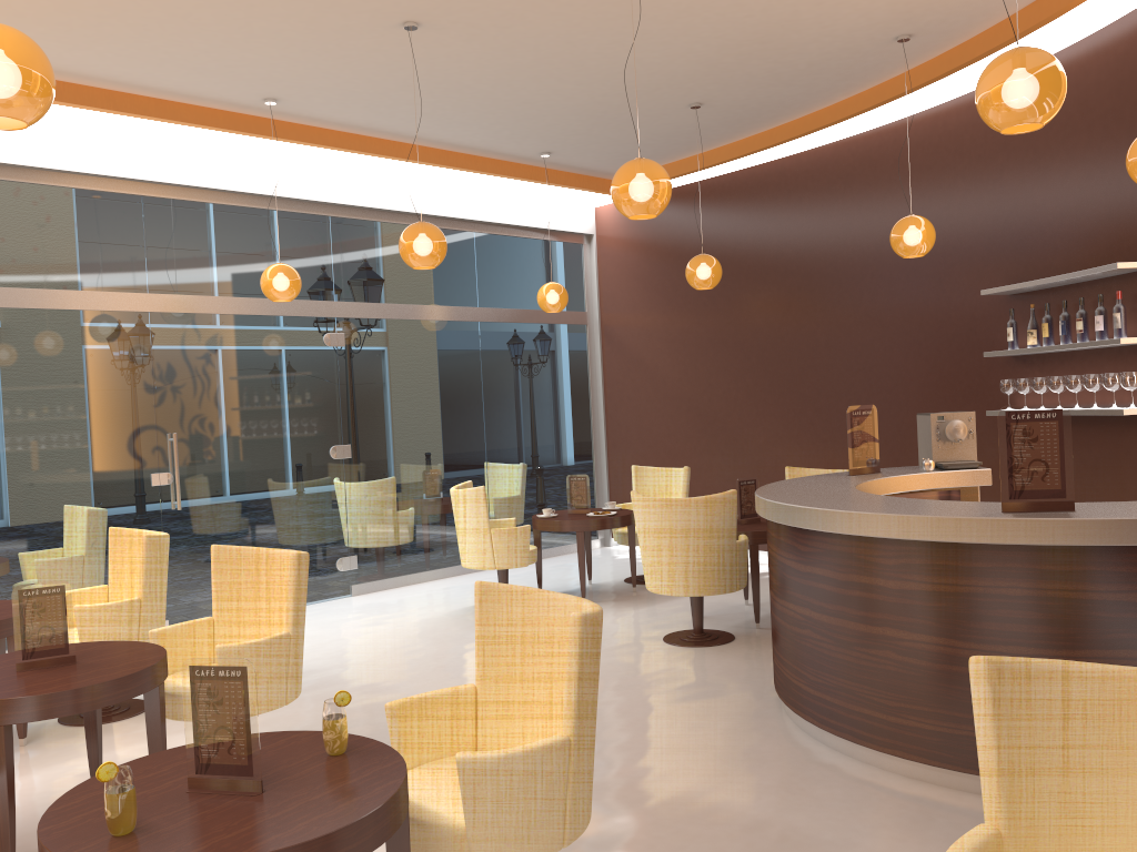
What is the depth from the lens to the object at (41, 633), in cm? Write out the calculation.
Edges: (45, 585), (45, 666)
Actual size across the line of sight ≈ 32.2 cm
Size in pixels = 666 − 585 = 81 px
Focal length ≈ 980 px
Depth = focal length × actual size ÷ size in pixels = 980 × 32.2 ÷ 81 = 389.6 cm
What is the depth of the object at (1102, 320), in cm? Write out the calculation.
Edges: (1099, 293), (1101, 340)
Actual size across the line of sight ≈ 29.4 cm
Size in pixels = √((1101 − 1099)² + (340 − 293)²) = 47 px
Depth = focal length × actual size ÷ size in pixels = 980 × 29.4 ÷ 47 = 613.0 cm
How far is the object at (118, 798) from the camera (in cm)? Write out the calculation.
Edges: (108, 761), (126, 834)
Actual size across the line of sight ≈ 17.2 cm
Size in pixels = √((126 − 108)² + (834 − 761)²) = 75 px
Depth = focal length × actual size ÷ size in pixels = 980 × 17.2 ÷ 75 = 224.7 cm
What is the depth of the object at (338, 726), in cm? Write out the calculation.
Edges: (339, 690), (334, 755)
Actual size across the line of sight ≈ 18.0 cm
Size in pixels = √((339 − 334)² + (755 − 690)²) = 65 px
Depth = focal length × actual size ÷ size in pixels = 980 × 18.0 ÷ 65 = 271.4 cm
